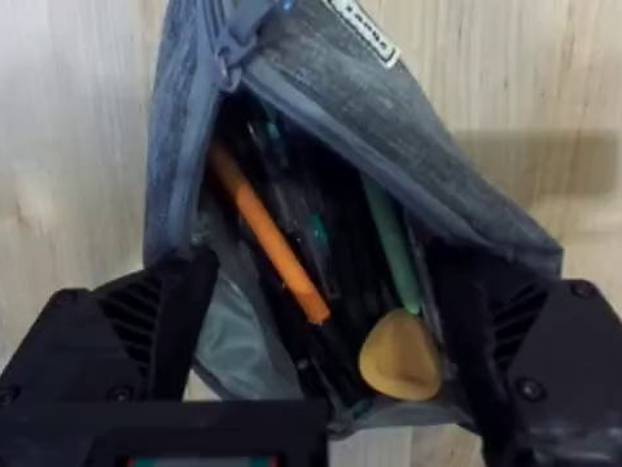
Quick one: the spot at pixel (419, 431) or the spot at pixel (585, 182), which is farther out from the camera? Return JSON.
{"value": "spot at pixel (419, 431)"}
What is the depth value of the spot at pixel (52, 170) (mm)? Roughly is fine. Return JSON.
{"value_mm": 245}
What's the range from the camera to the spot at pixel (65, 97) (mm)? Roughly is fine. Return JSON.
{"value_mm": 235}
what is distance of the spot at pixel (33, 86) to the camera
[mm] Roughly is fine. Return JSON.
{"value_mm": 236}
I'm checking: the spot at pixel (136, 265) further than 200 millimeters from the camera? Return JSON.
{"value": true}
what is distance between the spot at pixel (136, 265) and the spot at pixel (65, 97)
[mm] Roughly is fine. Return JSON.
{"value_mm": 91}
For this image, determine the depth of the spot at pixel (36, 30). [mm] Roughly is fine. Return JSON.
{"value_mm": 228}
how far is the spot at pixel (52, 170) from the spot at pixel (36, 30) in real life
[mm] Roughly is fine. Return JSON.
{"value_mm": 67}
